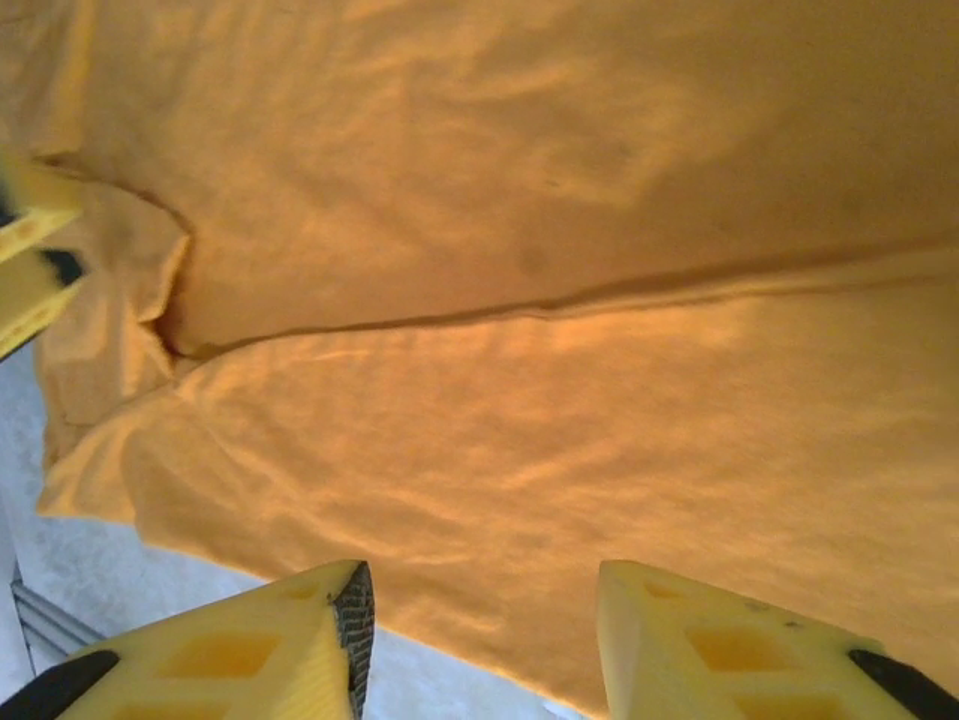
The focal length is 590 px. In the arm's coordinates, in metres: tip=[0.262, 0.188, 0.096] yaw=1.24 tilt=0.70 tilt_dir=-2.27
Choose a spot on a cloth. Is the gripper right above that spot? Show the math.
Cloth: pixel (481, 299)
Going straight down, the gripper lands at: (672, 445)
Error right in the picture ≈ -0.063 m
Error up in the picture ≈ 0.035 m
Picture right, in the arm's axes = (cos(yaw), sin(yaw)) = (cos(1.24), sin(1.24)) = (0.325, 0.946)
Picture up, in the arm's axes = (-sin(yaw), cos(yaw)) = (-0.946, 0.325)
Move = error right × picture right + error up × picture up = -0.063 × (0.325, 0.946) + 0.035 × (-0.946, 0.325) = (-0.054, -0.048) m
Goal = tip + move = (0.262, 0.188) + (-0.054, -0.048) = (0.208, 0.140) m
Length of the move = √((-0.054)² + (-0.048)²) = 0.072 m
Lined up (within 0.02 m)? 0.072 ≥ 0.02, so no
